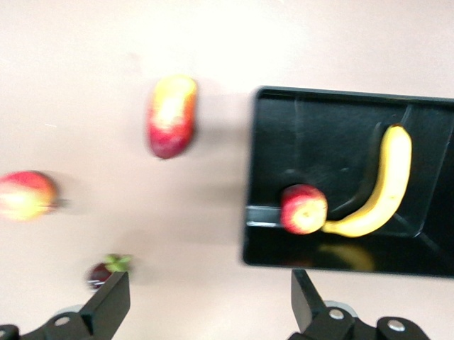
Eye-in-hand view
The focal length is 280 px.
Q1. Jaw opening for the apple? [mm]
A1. 69 mm

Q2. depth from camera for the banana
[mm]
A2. 406 mm

